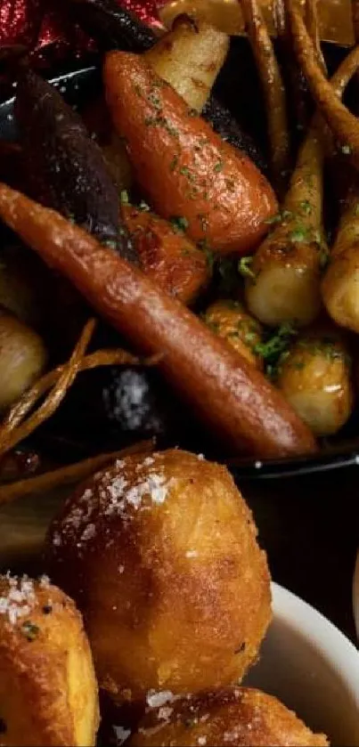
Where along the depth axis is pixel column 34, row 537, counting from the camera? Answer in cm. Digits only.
47.0
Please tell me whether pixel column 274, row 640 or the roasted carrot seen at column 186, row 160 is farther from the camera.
roasted carrot seen at column 186, row 160
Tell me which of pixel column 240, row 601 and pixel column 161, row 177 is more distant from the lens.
pixel column 161, row 177
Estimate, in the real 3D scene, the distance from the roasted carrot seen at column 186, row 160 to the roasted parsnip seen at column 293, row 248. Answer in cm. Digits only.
4.3
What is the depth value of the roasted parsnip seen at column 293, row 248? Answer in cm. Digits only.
47.7
